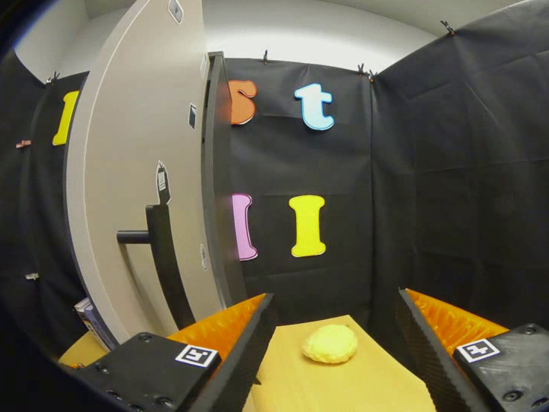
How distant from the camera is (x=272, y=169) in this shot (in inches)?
11.47

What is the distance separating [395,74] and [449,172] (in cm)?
17.5

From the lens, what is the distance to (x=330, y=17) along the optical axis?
346 mm

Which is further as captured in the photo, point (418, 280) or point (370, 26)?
point (370, 26)

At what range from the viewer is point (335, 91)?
30.8 centimetres

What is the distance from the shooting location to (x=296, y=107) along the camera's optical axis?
0.296 meters

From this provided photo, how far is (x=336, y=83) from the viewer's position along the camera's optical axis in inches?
12.20

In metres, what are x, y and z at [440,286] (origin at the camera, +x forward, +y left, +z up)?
(0.194, -0.161, -0.100)

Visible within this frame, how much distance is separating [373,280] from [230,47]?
1.538 feet

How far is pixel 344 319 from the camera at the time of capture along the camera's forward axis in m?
0.234

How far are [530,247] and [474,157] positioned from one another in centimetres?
10.0

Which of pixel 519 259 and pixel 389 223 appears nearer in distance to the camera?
pixel 519 259

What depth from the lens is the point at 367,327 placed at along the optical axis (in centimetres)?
31.5

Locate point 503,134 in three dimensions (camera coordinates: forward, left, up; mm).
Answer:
(114, -169, 59)

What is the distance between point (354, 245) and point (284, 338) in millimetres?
164

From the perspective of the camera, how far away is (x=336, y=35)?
346 millimetres

